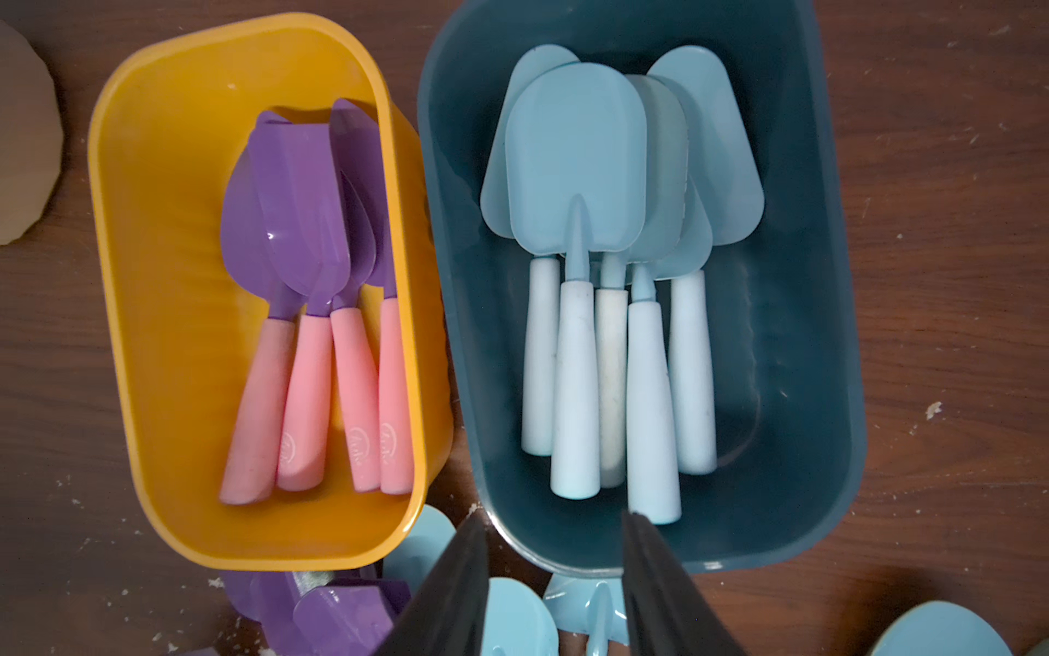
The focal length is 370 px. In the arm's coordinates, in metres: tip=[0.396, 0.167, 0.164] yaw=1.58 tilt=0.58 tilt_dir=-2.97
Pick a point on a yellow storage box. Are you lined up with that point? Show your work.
Yellow storage box: at (142, 285)
Spot straight below the gripper: (550, 457)
Offset right in the picture ~ -0.232 m
Offset up in the picture ~ 0.083 m
Picture right, in the arm's axes = (cos(yaw), sin(yaw)) = (cos(1.58), sin(1.58)) = (-0.009, 1.000)
Picture up, in the arm's axes = (-sin(yaw), cos(yaw)) = (-1.000, -0.009)
Move = offset right * picture right + offset up * picture up = -0.232 * (-0.009, 1.000) + 0.083 * (-1.000, -0.009) = (-0.081, -0.233) m
Target = tip + move = (0.396, 0.167) + (-0.081, -0.233) = (0.315, -0.066) m
Length of the move = sqrt((-0.081)**2 + (-0.233)**2) = 0.247 m
Lined up (within 0.02 m)? 0.247 >= 0.02, so no
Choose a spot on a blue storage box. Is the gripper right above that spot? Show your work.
Blue storage box: at (812, 340)
Spot straight below the gripper: (550, 457)
Offset right in the picture ~ 0.125 m
Offset up in the picture ~ 0.055 m
Picture right, in the arm's axes = (cos(yaw), sin(yaw)) = (cos(1.58), sin(1.58)) = (-0.009, 1.000)
Picture up, in the arm's axes = (-sin(yaw), cos(yaw)) = (-1.000, -0.009)
Move = offset right * picture right + offset up * picture up = 0.125 * (-0.009, 1.000) + 0.055 * (-1.000, -0.009) = (-0.056, 0.125) m
Target = tip + move = (0.396, 0.167) + (-0.056, 0.125) = (0.340, 0.292) m
Length of the move = sqrt((-0.056)**2 + 0.125**2) = 0.137 m
Lined up (within 0.02 m)? 0.137 >= 0.02, so no
